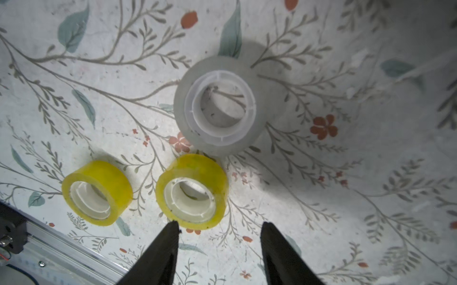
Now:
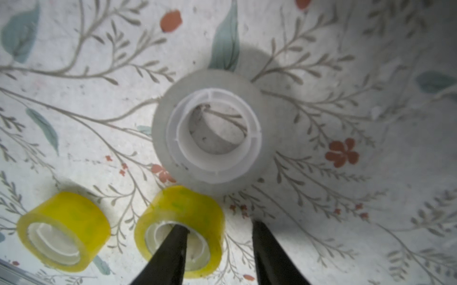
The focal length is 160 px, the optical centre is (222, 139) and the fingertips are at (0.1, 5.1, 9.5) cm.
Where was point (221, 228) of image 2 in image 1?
[225, 188]
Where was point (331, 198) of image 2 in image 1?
[316, 167]
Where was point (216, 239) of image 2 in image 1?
[221, 195]
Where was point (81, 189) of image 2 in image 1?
[110, 158]
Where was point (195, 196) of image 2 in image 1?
[204, 160]
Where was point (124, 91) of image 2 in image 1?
[151, 75]
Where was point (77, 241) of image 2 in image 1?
[109, 197]
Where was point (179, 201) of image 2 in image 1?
[191, 163]
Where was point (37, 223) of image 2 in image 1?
[79, 182]
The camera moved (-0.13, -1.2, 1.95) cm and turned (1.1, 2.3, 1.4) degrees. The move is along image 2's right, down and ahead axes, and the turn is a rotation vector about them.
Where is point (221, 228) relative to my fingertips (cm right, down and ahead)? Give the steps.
In image 1: (225, 188)
Lens distortion: small
Without the rotation = (225, 188) rotated by (-1.1, -2.3, -1.4) degrees = (220, 191)
Disparity in y = 191 - 228 = -37 px
Pixels from centre = 191 - 139 = 52 px
Depth = (focal length * move down - pixels from centre * move ahead) / disparity = (160 * (-1.2) - 52 * 1.95) / (-37) = (-192 - 101.4) / (-37) = -293.4 / (-37) = 7.9 cm
Right of the camera ≈ 0.0 cm
Down from the camera ≈ 4.1 cm
Offset = (right, down, depth) - fingertips = (0.0, 4.1, 7.9) - (0.1, 5.1, 9.5) = (-0.1, -1.0, -1.6) cm
Would the fingertips close on that exact spot? maybe
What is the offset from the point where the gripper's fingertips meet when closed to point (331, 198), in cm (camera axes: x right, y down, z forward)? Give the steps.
In image 1: (316, 167)
Lens distortion: small
Without the rotation = (316, 167) rotated by (-1.1, -2.3, -1.4) degrees = (309, 167)
Disparity in y = 167 - 198 = -31 px
Pixels from centre = 167 - 139 = 28 px
Depth = (focal length * move down - pixels from centre * move ahead) / disparity = (160 * (-1.2) - 28 * 1.95) / (-31) = (-192 - 54.6) / (-31) = -246.6 / (-31) = 8.0 cm
Right of the camera = (x - centre x) * depth / focal length = (331 - 222) * 8.0 / 160 = 5.5 cm
Down from the camera = (y - centre y) * depth / focal length = (198 - 139) * 8.0 / 160 = 3.0 cm
Offset = (right, down, depth) - fingertips = (5.5, 3.0, 8.0) - (0.1, 5.1, 9.5) = (5.4, -2.1, -1.5) cm
Would the fingertips close on that exact spot? no
